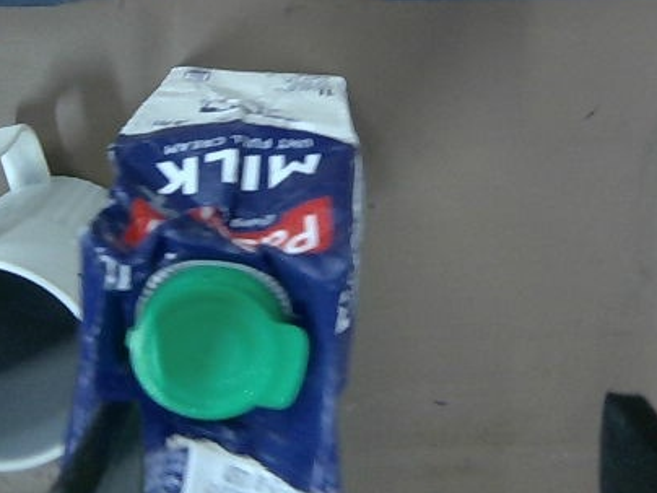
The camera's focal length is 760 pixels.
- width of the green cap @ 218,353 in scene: 4.1 cm
